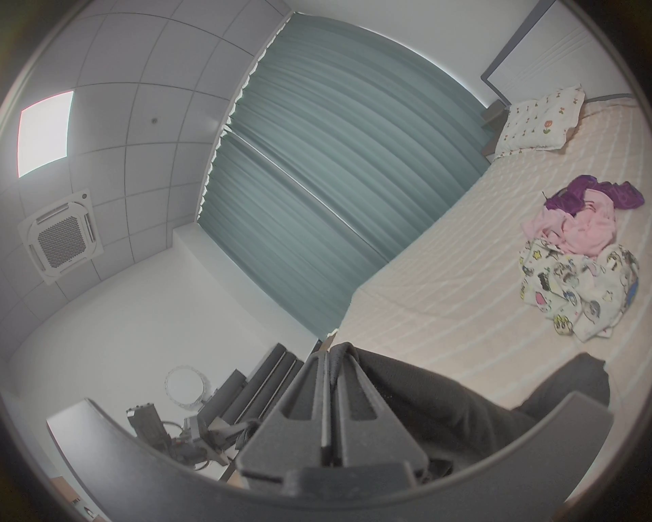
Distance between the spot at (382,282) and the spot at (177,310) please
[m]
2.6 metres

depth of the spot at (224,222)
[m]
2.4 metres

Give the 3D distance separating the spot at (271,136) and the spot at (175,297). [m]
2.5 metres

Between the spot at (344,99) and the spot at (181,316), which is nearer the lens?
The spot at (344,99)

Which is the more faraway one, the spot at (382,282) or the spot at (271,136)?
The spot at (271,136)

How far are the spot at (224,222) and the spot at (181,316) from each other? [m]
1.5 metres

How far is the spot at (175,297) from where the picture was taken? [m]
2.0 metres

